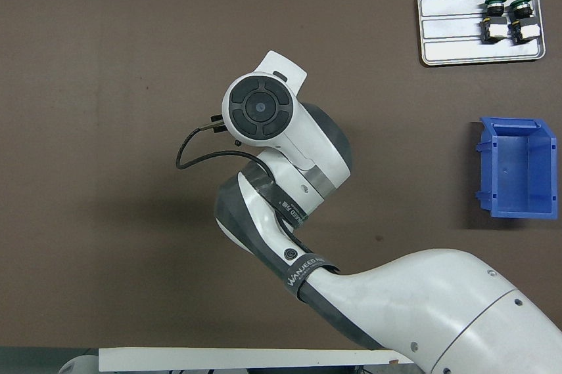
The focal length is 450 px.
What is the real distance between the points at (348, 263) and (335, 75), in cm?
35.5
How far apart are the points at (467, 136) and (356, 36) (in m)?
0.28
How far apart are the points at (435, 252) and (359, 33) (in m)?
0.56
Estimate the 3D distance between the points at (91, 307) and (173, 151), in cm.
31.6
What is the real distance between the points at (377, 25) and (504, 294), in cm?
61.1
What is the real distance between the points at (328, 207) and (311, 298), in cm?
40.6
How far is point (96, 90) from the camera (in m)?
0.85
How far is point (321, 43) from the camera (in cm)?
87.2
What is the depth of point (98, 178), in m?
0.84
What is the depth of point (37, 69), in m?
0.85
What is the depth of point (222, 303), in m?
0.82
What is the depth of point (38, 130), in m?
0.85
